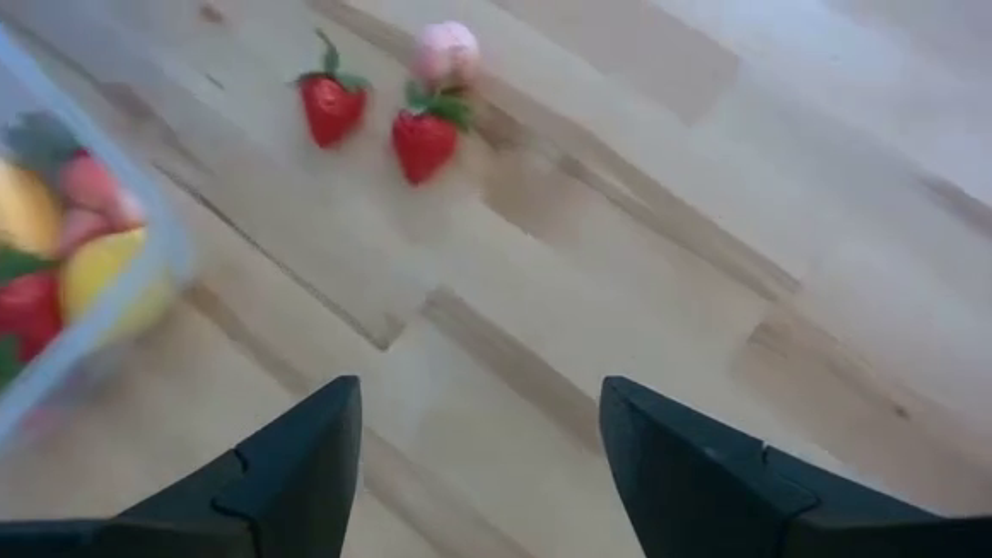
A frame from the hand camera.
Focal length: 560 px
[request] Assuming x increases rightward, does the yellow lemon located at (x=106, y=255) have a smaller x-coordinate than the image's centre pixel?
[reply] yes
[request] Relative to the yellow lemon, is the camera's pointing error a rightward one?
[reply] yes
